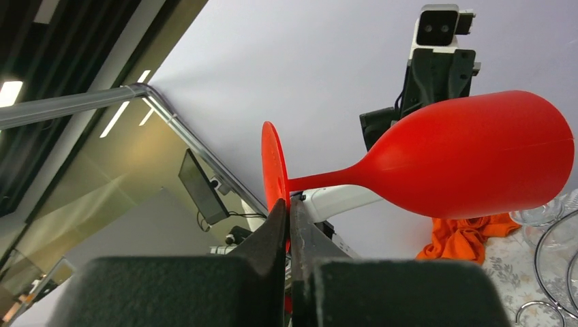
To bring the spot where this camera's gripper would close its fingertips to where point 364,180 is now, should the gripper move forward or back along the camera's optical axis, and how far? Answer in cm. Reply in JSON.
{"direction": "forward", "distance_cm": 2.7}

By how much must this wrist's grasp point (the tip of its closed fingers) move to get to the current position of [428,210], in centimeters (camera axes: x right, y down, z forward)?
(8.2, 0.7, 2.5)

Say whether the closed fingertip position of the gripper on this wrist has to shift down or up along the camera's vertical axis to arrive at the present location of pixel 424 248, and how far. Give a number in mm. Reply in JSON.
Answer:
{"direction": "down", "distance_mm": 206}

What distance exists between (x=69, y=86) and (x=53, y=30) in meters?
0.591

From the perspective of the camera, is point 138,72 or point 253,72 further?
point 138,72

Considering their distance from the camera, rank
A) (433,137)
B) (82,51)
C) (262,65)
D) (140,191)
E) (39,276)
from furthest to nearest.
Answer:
(39,276) → (140,191) → (82,51) → (262,65) → (433,137)

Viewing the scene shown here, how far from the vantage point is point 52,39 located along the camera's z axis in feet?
6.287

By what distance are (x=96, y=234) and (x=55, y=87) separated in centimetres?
119.3

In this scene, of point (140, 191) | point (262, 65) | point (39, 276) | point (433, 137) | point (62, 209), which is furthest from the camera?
point (39, 276)

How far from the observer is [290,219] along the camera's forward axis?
4.50 inches

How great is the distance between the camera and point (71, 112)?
2.116 ft

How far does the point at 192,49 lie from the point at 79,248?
1821 millimetres

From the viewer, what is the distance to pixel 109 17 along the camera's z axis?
6.941ft

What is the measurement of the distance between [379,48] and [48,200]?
414.7cm

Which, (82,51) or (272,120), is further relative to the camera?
(82,51)

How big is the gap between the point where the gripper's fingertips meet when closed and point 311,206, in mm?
363

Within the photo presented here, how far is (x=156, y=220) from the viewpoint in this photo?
2.444 meters

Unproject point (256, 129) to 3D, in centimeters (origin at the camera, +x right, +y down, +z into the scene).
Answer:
(-10.1, -10.9, 85.0)

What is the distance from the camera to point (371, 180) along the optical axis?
176 mm

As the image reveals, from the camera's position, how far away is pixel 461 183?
16.1 centimetres

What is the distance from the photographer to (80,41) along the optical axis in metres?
2.091

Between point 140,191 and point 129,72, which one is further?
point 140,191

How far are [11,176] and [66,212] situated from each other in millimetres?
744

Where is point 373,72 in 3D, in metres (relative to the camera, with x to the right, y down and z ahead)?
(0.201, -0.231, 0.719)

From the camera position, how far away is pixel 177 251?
2349 mm

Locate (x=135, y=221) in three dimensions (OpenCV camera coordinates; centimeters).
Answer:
(-124.5, 43.1, 233.1)

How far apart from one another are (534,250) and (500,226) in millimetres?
90
